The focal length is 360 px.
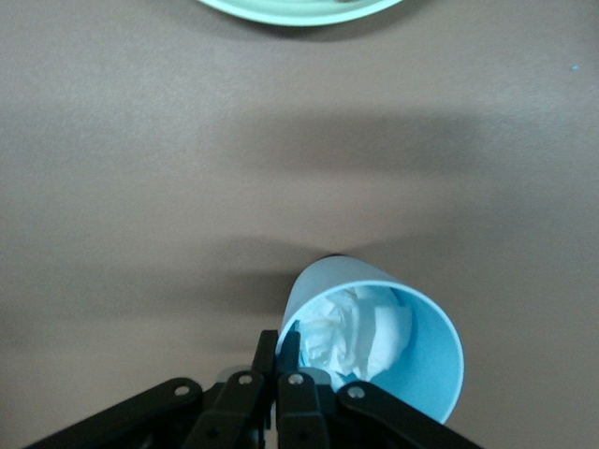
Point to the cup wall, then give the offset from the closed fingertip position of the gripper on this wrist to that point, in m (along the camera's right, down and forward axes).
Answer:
[432, 360], offset (0.071, -0.001, 0.004)

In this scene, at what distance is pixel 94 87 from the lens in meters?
0.183

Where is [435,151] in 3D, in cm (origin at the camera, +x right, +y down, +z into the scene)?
(7.2, -4.2, 19.7)

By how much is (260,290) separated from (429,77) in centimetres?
15.0

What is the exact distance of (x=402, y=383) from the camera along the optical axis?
0.178 m

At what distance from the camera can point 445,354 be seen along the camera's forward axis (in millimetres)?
160

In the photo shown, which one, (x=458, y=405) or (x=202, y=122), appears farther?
(x=458, y=405)

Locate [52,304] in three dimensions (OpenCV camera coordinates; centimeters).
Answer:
(-15.0, 4.6, 21.6)

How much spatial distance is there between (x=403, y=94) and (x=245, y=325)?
0.161 meters

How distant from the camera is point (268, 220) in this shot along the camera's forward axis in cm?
20.5

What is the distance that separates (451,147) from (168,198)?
0.157 meters

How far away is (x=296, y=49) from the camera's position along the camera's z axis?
0.181 meters

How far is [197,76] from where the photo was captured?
0.600 feet

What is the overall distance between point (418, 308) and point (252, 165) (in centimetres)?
11.4

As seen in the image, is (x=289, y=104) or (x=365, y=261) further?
(x=365, y=261)

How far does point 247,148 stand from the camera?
19.4cm

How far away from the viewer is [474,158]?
19.9 centimetres
